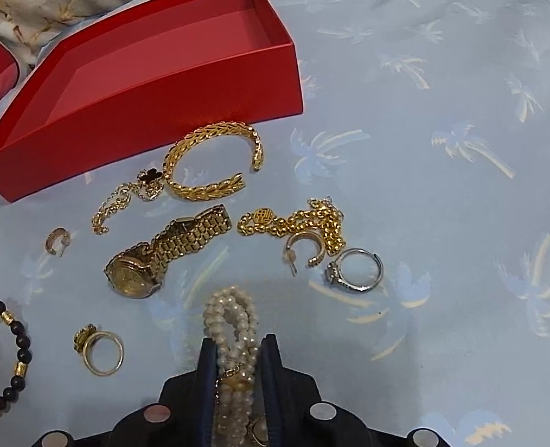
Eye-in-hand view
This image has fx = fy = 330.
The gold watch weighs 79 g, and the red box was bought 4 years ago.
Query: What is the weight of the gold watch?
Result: The gold watch weighs 79 g.
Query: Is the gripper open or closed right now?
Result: The gripper is nearly closed, with its fingers around the string of white beads.
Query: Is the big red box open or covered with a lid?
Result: Open, with no lid on
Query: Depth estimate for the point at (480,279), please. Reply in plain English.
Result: The point at (480,279) has a depth from the camera of 0.126 m.
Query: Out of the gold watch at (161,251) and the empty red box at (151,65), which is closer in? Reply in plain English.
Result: Comparing how far the gold watch at (161,251) and the empty red box at (151,65) are from the camera, the nearer is the gold watch.
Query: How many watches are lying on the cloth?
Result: One watch
